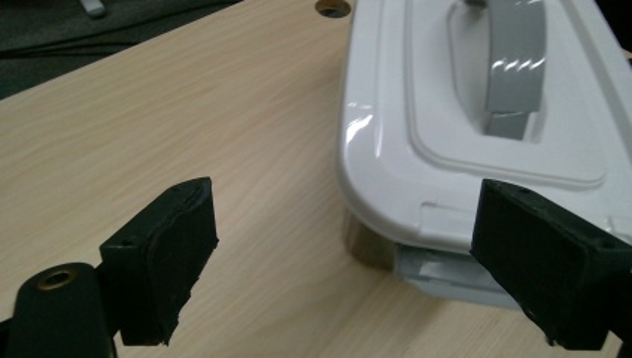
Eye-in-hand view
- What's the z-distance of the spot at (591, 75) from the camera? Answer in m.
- About 0.222 meters
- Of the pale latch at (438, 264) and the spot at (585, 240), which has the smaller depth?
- The spot at (585, 240)
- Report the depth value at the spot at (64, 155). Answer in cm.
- About 29.7 centimeters
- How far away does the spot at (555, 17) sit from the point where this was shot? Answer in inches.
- About 10.0 inches
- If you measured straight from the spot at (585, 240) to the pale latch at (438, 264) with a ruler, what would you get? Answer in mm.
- About 103 millimeters
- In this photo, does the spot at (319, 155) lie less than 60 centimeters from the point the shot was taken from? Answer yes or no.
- Yes
